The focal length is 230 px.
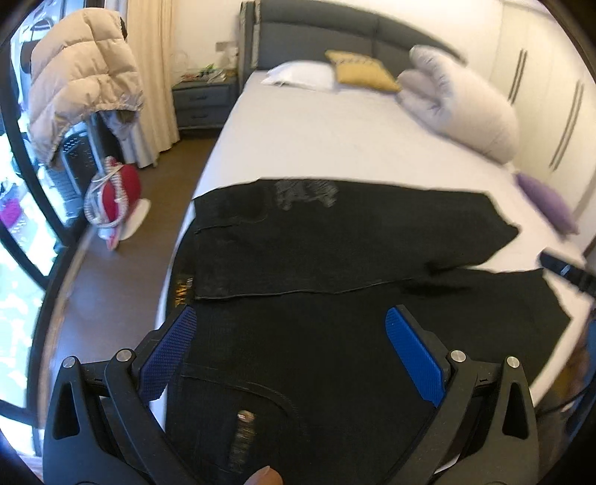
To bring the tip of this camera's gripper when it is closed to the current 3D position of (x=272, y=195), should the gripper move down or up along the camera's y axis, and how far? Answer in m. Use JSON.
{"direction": "up", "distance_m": 0.113}

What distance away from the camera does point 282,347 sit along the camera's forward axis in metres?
0.231

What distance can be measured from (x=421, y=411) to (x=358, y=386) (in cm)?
9.0

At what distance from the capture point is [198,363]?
207mm

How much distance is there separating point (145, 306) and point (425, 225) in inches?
42.25

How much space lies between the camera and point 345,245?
0.348 m

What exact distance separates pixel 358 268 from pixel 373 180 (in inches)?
11.84

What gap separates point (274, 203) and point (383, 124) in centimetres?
84.1

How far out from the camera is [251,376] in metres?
0.204

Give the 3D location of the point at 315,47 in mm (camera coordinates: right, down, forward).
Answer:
(197, -1776, 1610)

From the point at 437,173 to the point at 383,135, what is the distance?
27.9 cm

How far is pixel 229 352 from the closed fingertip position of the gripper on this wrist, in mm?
140

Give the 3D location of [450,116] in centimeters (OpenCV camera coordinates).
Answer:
(81.4, -63.6, 87.9)

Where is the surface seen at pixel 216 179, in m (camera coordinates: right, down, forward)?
(-0.163, -0.126, 0.460)

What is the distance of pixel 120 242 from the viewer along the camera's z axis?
3.446 ft

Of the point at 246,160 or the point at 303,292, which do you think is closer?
the point at 303,292

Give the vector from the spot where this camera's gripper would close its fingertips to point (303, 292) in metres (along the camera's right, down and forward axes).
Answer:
(0.012, 0.031, 0.154)

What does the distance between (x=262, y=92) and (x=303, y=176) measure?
93.2 centimetres

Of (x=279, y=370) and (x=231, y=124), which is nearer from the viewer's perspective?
(x=279, y=370)

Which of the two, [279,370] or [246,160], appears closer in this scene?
[279,370]

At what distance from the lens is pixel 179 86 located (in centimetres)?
159.3

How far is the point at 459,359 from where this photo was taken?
0.060 m

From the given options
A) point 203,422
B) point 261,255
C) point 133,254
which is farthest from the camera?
point 133,254

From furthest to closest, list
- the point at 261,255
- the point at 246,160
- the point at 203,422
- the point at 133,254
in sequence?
1. the point at 133,254
2. the point at 246,160
3. the point at 261,255
4. the point at 203,422

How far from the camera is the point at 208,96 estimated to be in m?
1.640

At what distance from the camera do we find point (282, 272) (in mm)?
301

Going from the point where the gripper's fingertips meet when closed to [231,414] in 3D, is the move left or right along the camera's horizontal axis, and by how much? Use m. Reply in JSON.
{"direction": "left", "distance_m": 0.061}
